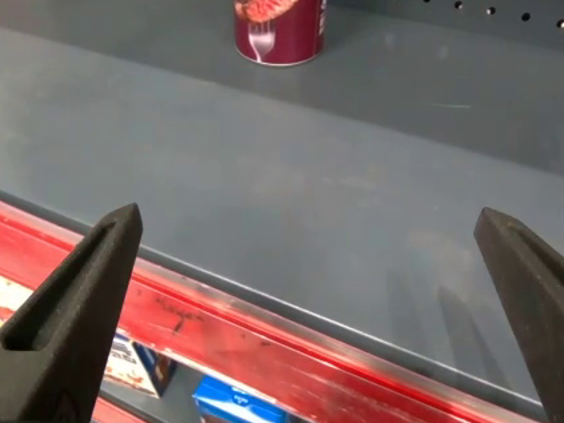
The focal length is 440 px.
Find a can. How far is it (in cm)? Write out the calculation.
Pixel: (280, 23)
Endpoints: (235, 30), (323, 30)
Span in pixels = 323 - 235 = 88 px
Real span ≈ 5.5 cm
Distance from the camera = focal length · real span / span in pixels = 440 · 5.5 / 88 = 27.5 cm
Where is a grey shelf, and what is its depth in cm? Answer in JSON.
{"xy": [362, 167], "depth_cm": 21.0}
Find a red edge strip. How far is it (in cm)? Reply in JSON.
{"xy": [256, 354], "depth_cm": 16.9}
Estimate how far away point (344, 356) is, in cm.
15.3
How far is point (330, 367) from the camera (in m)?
0.156
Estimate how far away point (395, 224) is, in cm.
18.8
